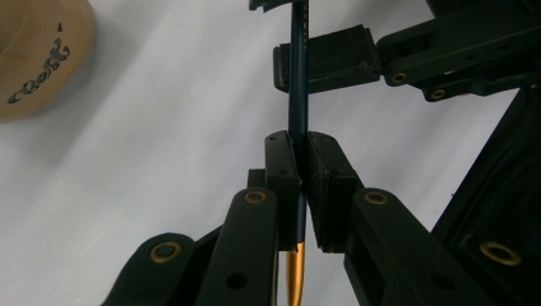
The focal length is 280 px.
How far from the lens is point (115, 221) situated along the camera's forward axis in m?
0.163

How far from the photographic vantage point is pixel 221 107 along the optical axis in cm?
16.7

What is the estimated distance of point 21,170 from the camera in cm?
14.8

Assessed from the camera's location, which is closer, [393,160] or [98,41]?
[98,41]

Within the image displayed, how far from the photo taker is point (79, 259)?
0.161 meters

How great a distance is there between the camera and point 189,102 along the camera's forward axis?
0.162 m

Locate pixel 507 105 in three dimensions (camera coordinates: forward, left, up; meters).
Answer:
(0.217, -0.187, 0.038)

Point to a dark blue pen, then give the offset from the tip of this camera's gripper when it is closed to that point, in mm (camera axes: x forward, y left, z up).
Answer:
(296,96), offset (-20, 1, 21)

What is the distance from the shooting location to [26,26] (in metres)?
0.094

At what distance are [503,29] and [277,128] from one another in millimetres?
115

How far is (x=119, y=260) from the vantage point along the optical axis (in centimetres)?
16.7

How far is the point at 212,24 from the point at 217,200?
10.5cm

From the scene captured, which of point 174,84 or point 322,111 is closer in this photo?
point 174,84

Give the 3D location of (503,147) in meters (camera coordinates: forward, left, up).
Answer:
(0.225, -0.191, 0.005)

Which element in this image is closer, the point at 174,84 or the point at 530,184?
the point at 174,84

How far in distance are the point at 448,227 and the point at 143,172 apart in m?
0.235

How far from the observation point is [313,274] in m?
0.196
